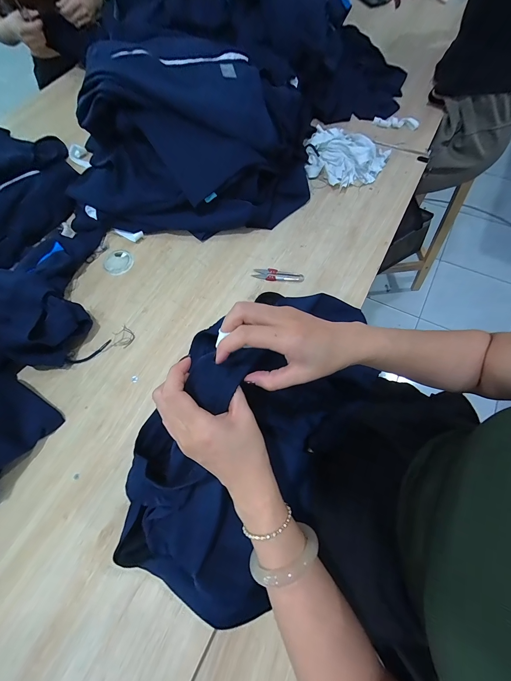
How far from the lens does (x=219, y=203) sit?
57.1cm

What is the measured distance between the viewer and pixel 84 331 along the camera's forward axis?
50.2 centimetres

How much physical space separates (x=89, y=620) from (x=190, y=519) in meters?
0.186

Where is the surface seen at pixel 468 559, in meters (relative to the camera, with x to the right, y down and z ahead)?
(0.165, 0.169, 0.211)

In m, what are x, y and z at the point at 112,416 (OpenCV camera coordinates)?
(-0.243, 0.129, 0.463)

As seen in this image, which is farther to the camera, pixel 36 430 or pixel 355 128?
pixel 355 128

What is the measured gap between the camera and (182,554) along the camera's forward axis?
362 mm

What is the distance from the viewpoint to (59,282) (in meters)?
0.537

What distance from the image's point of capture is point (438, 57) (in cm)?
88.2

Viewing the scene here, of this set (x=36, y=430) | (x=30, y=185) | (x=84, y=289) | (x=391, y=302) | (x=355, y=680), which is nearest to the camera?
(x=355, y=680)

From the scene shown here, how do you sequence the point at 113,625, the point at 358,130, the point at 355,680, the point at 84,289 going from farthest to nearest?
1. the point at 358,130
2. the point at 84,289
3. the point at 113,625
4. the point at 355,680

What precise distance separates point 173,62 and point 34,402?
698mm

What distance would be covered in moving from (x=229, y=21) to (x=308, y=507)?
103.2 cm

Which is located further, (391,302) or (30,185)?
(391,302)

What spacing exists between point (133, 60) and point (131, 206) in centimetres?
25.4

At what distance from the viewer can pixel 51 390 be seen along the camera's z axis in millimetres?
486

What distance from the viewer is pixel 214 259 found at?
1.911 ft

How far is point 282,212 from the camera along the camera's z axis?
62.3 cm

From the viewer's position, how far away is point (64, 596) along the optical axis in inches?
14.50

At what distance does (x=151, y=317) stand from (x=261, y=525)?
41.5 cm

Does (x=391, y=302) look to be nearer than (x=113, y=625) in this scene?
No

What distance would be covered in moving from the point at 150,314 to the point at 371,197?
0.559m

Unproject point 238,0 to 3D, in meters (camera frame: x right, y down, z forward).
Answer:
(-0.039, -0.787, 0.633)
